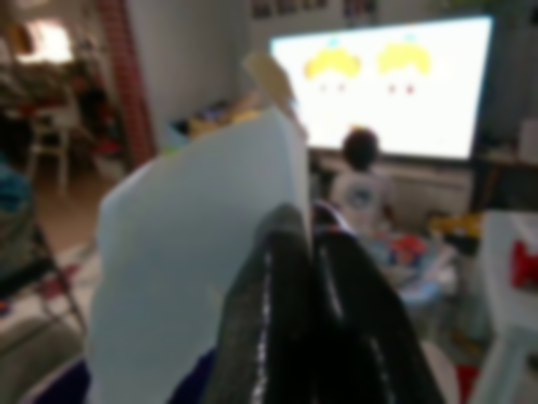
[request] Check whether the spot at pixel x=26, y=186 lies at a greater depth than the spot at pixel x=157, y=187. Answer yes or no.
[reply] yes
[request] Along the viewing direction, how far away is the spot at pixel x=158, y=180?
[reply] 134 mm
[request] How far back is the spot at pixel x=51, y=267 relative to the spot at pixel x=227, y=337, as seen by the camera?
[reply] 969 mm
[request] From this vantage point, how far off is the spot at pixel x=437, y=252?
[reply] 1178 mm
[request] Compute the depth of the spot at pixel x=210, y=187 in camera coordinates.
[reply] 130 mm
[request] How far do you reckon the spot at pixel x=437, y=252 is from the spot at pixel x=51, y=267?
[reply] 1249 mm
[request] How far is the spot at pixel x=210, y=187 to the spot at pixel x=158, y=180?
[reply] 22 mm
